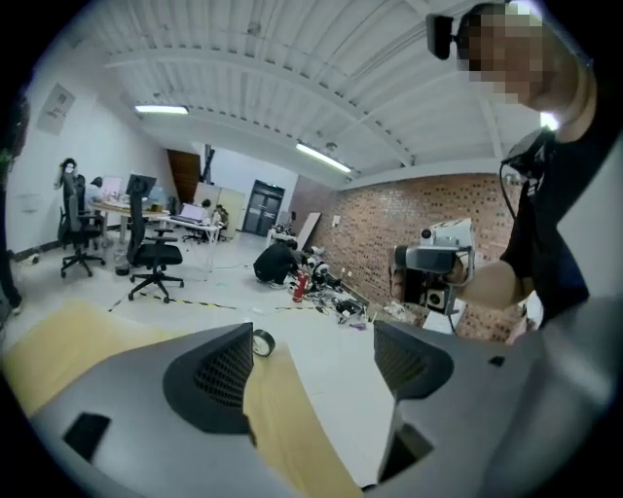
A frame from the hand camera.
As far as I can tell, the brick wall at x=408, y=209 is 2.19 m from the camera.
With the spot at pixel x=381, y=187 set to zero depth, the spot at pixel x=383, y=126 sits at -1.04 m.
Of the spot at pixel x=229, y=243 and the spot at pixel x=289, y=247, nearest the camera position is the spot at pixel x=289, y=247.
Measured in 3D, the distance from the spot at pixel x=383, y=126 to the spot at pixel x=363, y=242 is 2.14 m.
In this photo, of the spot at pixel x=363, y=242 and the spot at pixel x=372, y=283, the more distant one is the spot at pixel x=363, y=242.
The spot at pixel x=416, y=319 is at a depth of 1.66 m.
